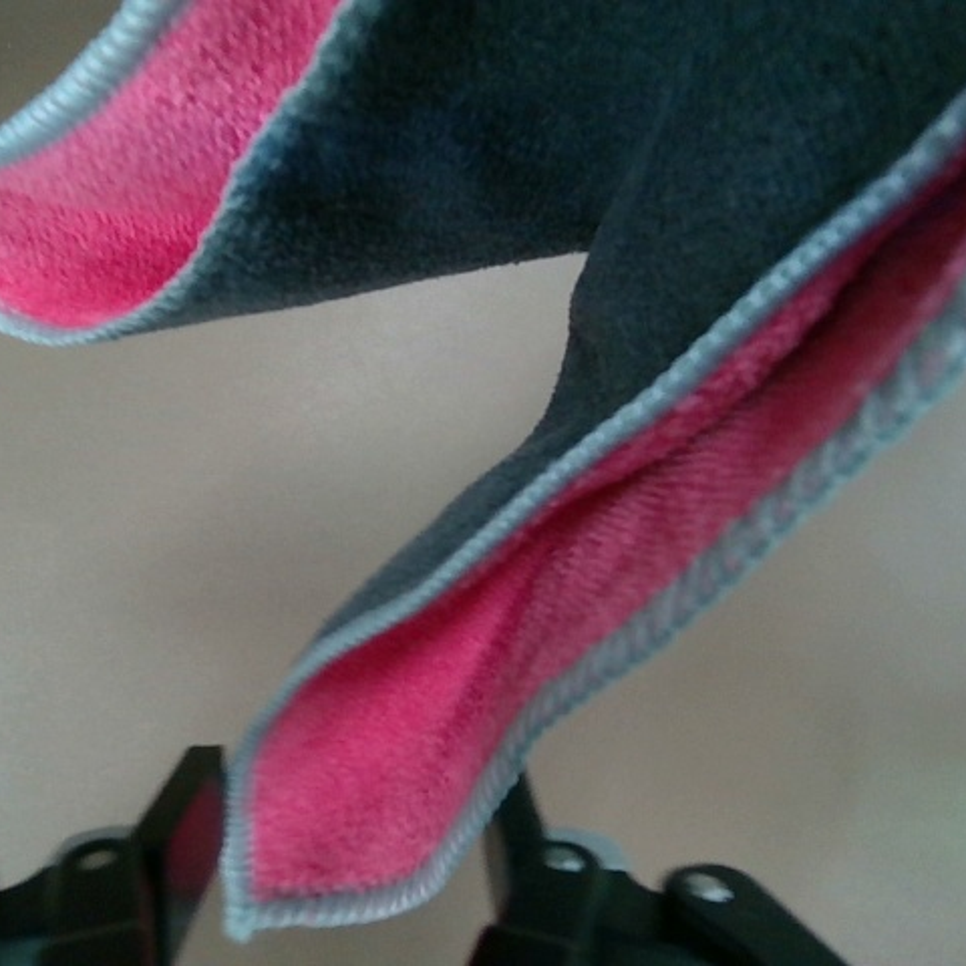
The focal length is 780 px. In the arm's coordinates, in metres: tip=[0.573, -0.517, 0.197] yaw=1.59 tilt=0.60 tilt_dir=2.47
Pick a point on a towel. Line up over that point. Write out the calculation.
Towel: at (379, 808)
Where the gripper would land: (353, 786)
Offset right in the picture ≈ 0.004 m
Offset up in the picture ≈ -0.004 m
Picture right, in the arm's axes = (cos(yaw), sin(yaw)) = (cos(1.59), sin(1.59)) = (-0.019, 1.000)
Picture up, in the arm's axes = (-sin(yaw), cos(yaw)) = (-1.000, -0.019)
Move = offset right * picture right + offset up * picture up = 0.004 * (-0.019, 1.000) + (-0.004) * (-1.000, -0.019) = (0.004, 0.004) m
Goal = tip + move = (0.573, -0.517) + (0.004, 0.004) = (0.577, -0.513) m
Length of the move = sqrt(0.004^2 + 0.004^2) = 0.006 m
Lined up to begin with (within 0.02 m)? 0.006 < 0.02, so yes
